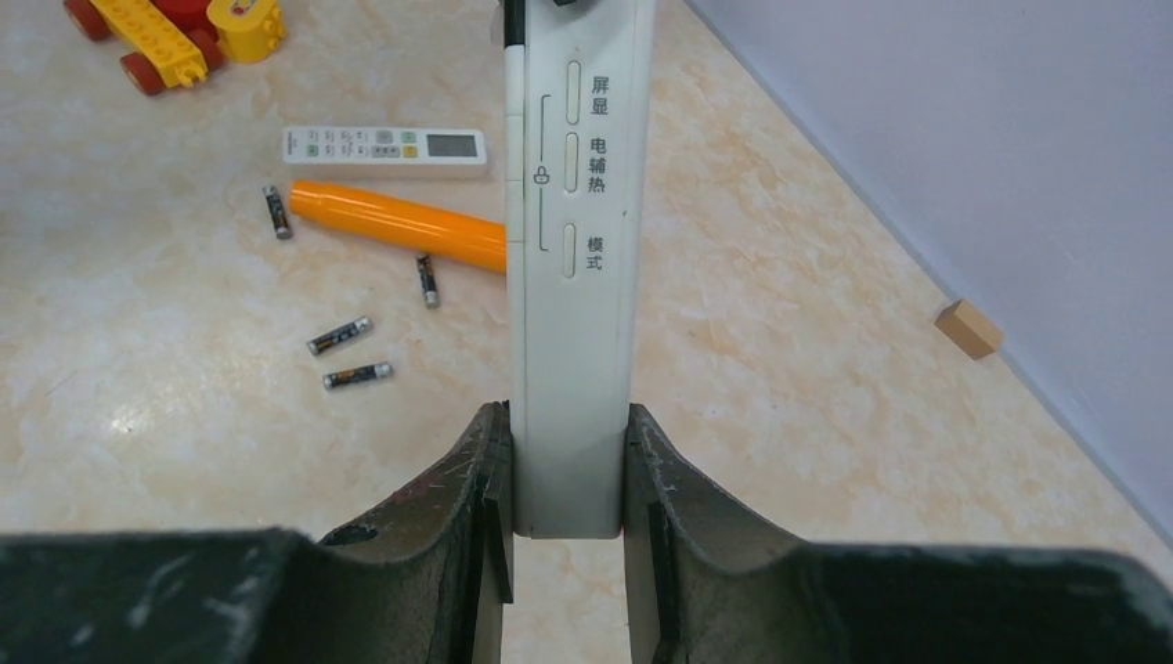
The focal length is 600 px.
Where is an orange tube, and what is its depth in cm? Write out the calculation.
Position in the image: (446, 234)
Edges: (394, 244), (405, 200)
Size in the image = √((405 − 394)² + (244 − 200)²) = 45 px
Physical size ≈ 3.2 cm
Distance = focal length × physical size ÷ size in the image = 600 × 3.2 ÷ 45 = 42.7 cm
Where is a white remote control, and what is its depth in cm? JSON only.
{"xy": [576, 42], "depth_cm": 9.9}
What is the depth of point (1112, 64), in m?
0.433
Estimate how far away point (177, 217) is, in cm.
41.1
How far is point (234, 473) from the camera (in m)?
0.358
